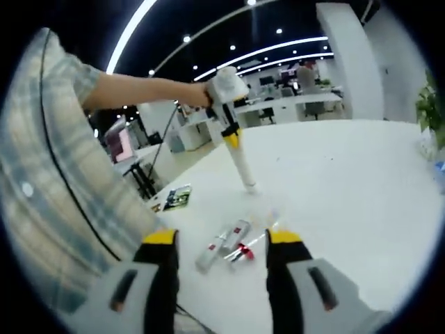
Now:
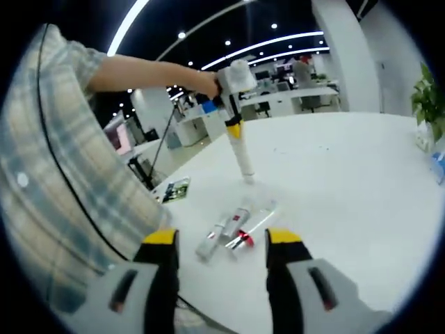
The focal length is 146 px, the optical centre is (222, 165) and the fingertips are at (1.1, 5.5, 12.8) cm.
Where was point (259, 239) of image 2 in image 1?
[260, 253]
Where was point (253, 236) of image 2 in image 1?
[253, 250]
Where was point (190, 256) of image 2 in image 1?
[189, 265]
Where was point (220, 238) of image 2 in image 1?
[220, 250]
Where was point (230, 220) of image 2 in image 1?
[231, 233]
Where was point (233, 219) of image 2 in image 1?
[234, 231]
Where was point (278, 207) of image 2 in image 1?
[280, 217]
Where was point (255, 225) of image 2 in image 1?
[256, 238]
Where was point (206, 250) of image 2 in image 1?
[205, 261]
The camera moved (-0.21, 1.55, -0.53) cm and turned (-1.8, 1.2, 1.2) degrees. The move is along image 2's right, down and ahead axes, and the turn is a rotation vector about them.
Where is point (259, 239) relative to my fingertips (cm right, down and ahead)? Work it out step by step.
Same point in image 1: (260, 253)
Lens distortion: too large to triangulate
Estimated depth ~ 26.7 cm
Right of the camera ~ 7.5 cm
Down from the camera ~ 15.1 cm
Offset = (right, down, depth) - fingertips = (7.5, 15.1, 26.7) - (1.1, 5.5, 12.8) = (6.4, 9.6, 13.9) cm
Is that point where the fingertips would close? no
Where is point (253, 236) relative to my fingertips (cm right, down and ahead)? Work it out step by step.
Same point in image 1: (253, 250)
Lens distortion: too large to triangulate
Estimated depth ~ 25.1 cm
Right of the camera ~ 5.8 cm
Down from the camera ~ 13.6 cm
Offset = (right, down, depth) - fingertips = (5.8, 13.6, 25.1) - (1.1, 5.5, 12.8) = (4.7, 8.1, 12.3) cm
Is that point where the fingertips would close? no
